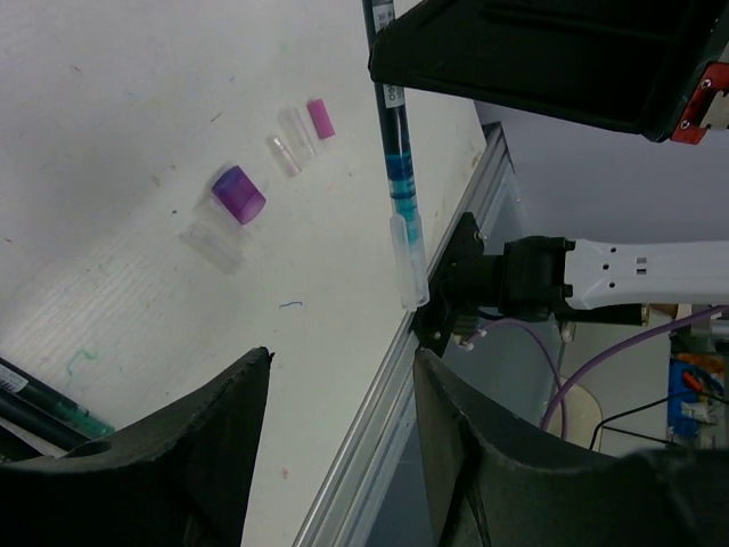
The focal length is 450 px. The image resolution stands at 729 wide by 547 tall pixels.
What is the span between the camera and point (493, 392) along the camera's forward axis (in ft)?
2.260

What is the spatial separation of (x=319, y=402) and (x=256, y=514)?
9.5 cm

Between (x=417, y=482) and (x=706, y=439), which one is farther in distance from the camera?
(x=706, y=439)

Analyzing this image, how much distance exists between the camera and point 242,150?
12.23 inches

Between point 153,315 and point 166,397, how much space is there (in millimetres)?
51

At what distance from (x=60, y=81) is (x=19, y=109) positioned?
2.5 centimetres

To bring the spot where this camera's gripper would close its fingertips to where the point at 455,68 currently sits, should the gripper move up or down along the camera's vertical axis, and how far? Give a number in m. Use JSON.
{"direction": "up", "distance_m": 0.084}

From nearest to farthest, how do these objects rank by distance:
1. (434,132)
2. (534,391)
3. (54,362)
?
(54,362) → (434,132) → (534,391)

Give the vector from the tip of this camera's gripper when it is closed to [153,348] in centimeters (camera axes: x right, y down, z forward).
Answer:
(-12.0, 1.7, 11.1)

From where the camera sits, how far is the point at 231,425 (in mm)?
97

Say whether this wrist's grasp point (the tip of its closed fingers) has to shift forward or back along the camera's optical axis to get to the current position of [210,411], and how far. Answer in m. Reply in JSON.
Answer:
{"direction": "back", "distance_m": 0.060}

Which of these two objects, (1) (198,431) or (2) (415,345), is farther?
(2) (415,345)

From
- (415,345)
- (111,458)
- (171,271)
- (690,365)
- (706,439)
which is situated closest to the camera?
(111,458)

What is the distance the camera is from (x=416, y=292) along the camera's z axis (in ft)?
0.608

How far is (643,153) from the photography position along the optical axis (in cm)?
64.0

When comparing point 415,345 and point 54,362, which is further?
point 415,345

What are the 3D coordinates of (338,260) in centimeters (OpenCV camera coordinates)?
(-2.9, -1.5, 39.7)

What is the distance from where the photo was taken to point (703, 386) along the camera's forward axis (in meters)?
2.426

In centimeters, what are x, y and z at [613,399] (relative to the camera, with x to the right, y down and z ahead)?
(136.1, 68.8, 247.7)

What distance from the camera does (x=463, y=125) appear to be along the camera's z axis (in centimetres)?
61.1

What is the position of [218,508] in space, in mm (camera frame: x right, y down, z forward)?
(-31, 46, 88)

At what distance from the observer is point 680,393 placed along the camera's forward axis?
2422mm

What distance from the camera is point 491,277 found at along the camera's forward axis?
504mm

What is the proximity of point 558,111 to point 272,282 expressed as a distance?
252mm

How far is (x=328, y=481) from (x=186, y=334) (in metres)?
0.195

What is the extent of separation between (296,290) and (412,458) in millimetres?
261

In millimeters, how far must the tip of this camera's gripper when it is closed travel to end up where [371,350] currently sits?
296
